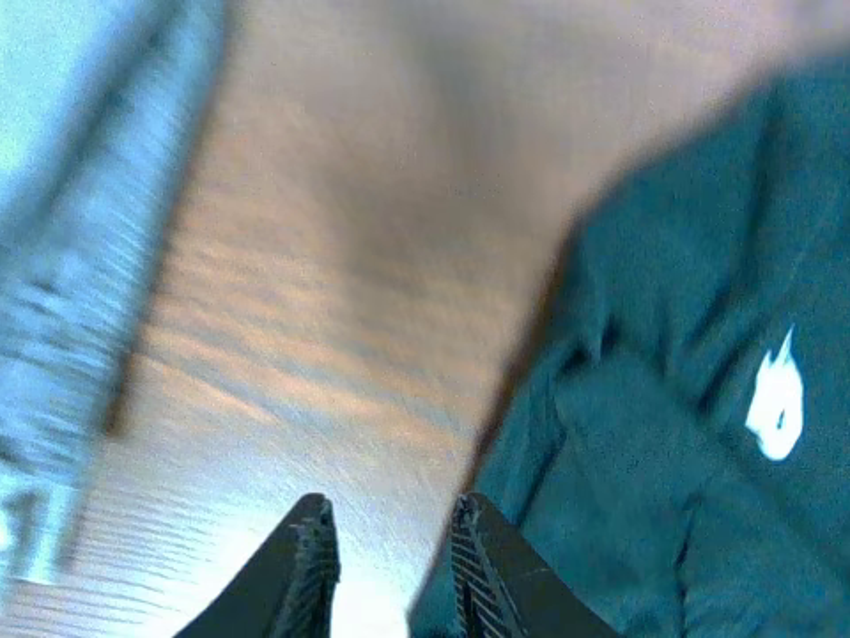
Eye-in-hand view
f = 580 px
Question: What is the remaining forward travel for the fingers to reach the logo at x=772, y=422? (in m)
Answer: 0.137 meters

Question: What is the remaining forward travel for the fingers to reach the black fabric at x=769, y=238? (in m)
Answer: 0.179 meters

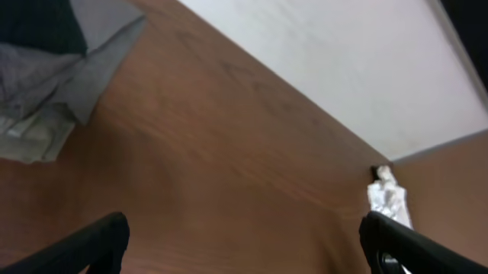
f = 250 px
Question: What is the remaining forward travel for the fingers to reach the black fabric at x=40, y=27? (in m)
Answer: 0.208 meters

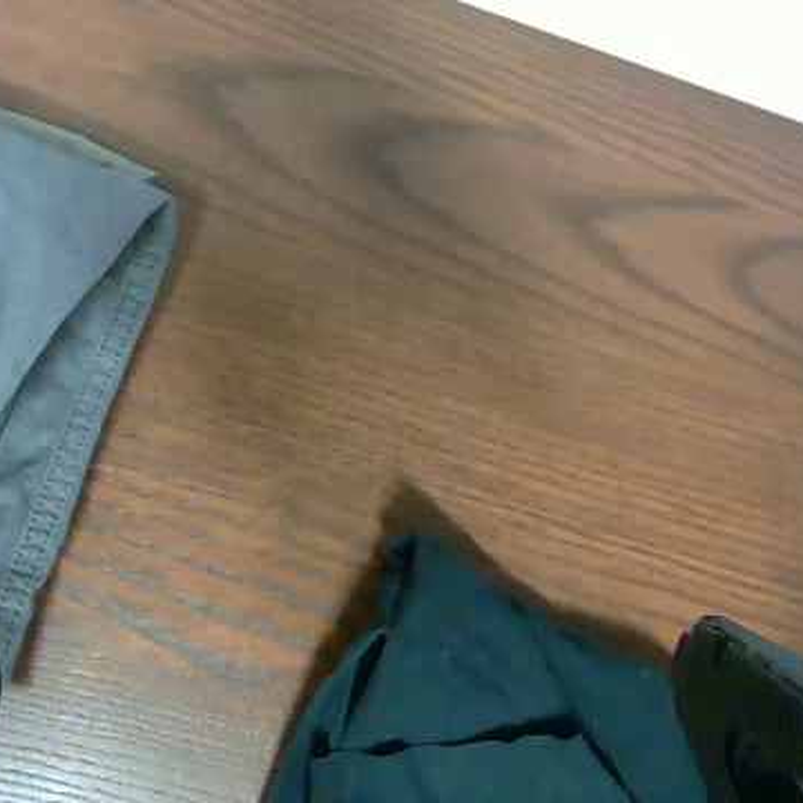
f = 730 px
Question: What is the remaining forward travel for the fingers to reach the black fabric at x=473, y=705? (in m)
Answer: 0.143 meters

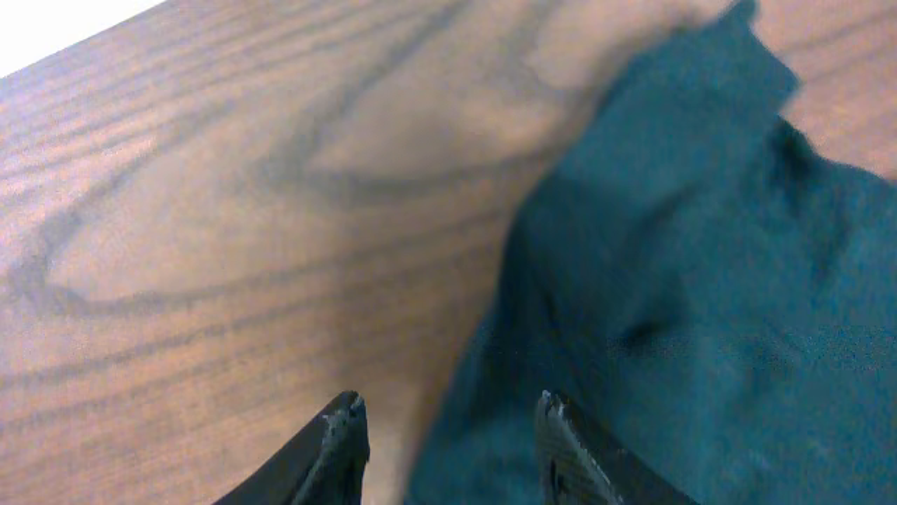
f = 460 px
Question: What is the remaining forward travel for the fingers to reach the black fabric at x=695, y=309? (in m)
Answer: 0.038 meters

